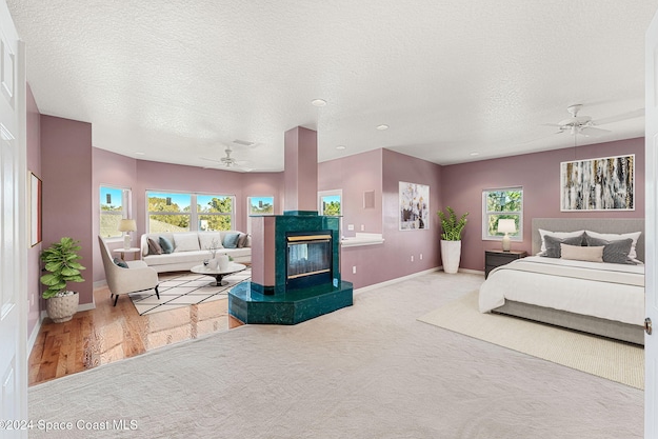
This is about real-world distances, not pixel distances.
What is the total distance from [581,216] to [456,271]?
8.29ft

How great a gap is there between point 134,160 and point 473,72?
6846mm

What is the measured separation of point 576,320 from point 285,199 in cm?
388

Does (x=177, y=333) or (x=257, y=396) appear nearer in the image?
(x=257, y=396)

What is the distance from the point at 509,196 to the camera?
636 centimetres

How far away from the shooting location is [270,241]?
3.86 m

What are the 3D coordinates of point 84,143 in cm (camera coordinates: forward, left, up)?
(409, 332, 103)

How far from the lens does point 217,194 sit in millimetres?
8055

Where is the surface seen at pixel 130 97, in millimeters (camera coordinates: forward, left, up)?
(3282, 2170, 1331)

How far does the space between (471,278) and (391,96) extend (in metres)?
4.56

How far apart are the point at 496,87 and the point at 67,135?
17.2 feet

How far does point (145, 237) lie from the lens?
6.52 m

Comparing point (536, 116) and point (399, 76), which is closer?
point (399, 76)

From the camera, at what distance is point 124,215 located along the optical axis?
652 centimetres

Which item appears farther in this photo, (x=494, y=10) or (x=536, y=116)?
(x=536, y=116)

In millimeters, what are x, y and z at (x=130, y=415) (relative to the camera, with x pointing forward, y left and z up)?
(1993, 1324, -1305)

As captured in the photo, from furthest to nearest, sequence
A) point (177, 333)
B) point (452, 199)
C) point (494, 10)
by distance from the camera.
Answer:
point (452, 199)
point (177, 333)
point (494, 10)

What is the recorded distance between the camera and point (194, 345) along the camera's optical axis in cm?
302

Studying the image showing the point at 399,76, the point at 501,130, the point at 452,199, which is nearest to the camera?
the point at 399,76

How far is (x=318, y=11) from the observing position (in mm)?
1918

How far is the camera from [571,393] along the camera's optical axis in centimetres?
220

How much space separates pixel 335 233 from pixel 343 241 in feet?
1.56

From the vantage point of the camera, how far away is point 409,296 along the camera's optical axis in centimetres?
483
